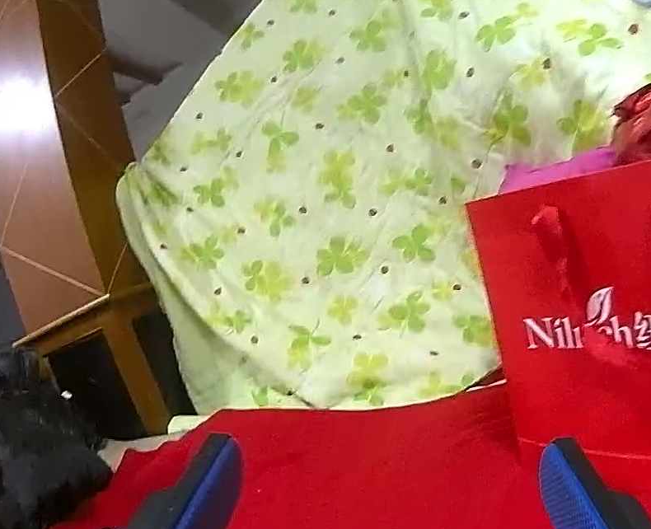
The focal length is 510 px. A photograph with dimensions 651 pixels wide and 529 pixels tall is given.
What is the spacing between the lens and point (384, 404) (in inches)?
41.35

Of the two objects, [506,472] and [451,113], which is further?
[451,113]

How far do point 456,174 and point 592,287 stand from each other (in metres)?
0.609

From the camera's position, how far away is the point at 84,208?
4.205ft

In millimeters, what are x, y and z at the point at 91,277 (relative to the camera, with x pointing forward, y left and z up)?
(1269, 634, -25)

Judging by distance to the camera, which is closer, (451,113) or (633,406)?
(633,406)

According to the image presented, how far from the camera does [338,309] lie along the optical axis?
4.050 feet

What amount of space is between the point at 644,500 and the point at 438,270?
0.816 m

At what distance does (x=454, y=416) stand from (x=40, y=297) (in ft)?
3.904

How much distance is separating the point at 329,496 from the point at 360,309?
0.575 metres

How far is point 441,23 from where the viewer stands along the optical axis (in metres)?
0.971

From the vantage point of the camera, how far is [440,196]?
3.869ft

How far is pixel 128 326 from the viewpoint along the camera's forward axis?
4.244 ft

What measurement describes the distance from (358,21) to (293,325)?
2.659 feet

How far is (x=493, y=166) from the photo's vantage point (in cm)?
91.8

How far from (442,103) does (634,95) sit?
0.489m

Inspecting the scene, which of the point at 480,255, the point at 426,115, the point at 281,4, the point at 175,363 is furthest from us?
the point at 175,363

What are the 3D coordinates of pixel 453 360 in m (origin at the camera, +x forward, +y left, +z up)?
(1.051, -0.274, -0.206)

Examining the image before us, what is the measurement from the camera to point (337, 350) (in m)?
1.164

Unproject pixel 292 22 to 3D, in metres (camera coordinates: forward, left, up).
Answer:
(1.295, 0.107, 0.671)

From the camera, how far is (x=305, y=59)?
4.210 feet

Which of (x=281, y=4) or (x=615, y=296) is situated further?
(x=281, y=4)

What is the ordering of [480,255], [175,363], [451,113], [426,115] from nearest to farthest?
[480,255], [451,113], [426,115], [175,363]
